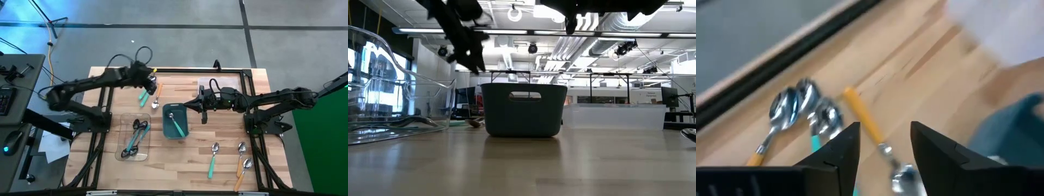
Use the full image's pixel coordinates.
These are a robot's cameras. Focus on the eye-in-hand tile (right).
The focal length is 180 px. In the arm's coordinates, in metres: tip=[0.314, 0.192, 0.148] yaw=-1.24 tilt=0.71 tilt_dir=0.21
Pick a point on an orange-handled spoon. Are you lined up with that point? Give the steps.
Orange-handled spoon: pixel (869, 123)
Going straight down, the gripper lands at: (868, 149)
Offset right in the picture ≈ 0.001 m
Offset up in the picture ≈ 0.037 m
Picture right, in the arm's axes = (cos(yaw), sin(yaw)) = (cos(-1.24), sin(-1.24)) = (0.325, -0.946)
Picture up, in the arm's axes = (-sin(yaw), cos(yaw)) = (0.946, 0.325)
Move = offset right · picture right + offset up · picture up = 0.001 · (0.325, -0.946) + 0.037 · (0.946, 0.325) = (0.035, 0.011) m
Goal = tip + move = (0.314, 0.192) + (0.035, 0.011) = (0.349, 0.203) m
Length of the move = √(0.035² + 0.011²) = 0.037 m
Lined up (within 0.02 m)? 0.037 ≥ 0.02, so no
